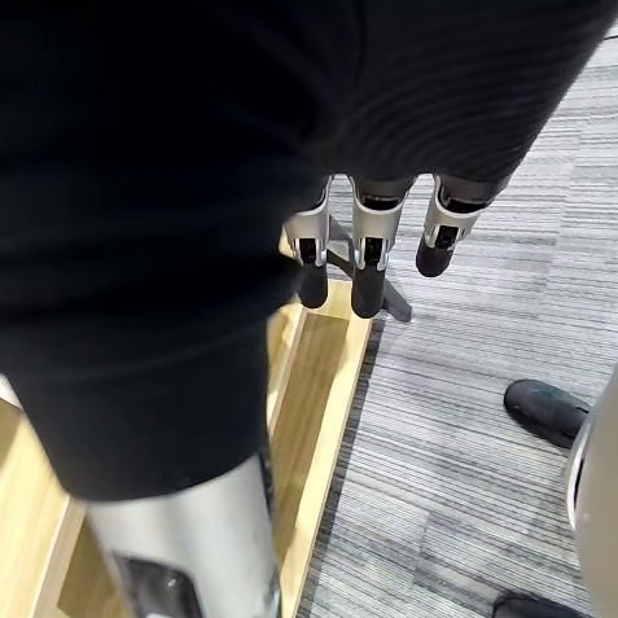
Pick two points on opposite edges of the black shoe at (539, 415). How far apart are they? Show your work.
Physical size ≈ 6.7 cm
Edges: (531, 432), (554, 387)
Size in the image = sqrt((554 - 531)^2 + (432 - 387)^2) = 51 px
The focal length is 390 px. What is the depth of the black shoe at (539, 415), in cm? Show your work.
Depth = focal length * physical size / size in the image = 390 * 6.7 / 51 = 51.2 cm
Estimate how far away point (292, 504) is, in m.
0.529
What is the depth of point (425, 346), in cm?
60.8
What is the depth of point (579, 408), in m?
0.487
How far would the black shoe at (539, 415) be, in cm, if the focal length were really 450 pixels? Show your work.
Depth = focal length * physical size / size in the image = 450 * 6.7 / 51 = 59.1 cm
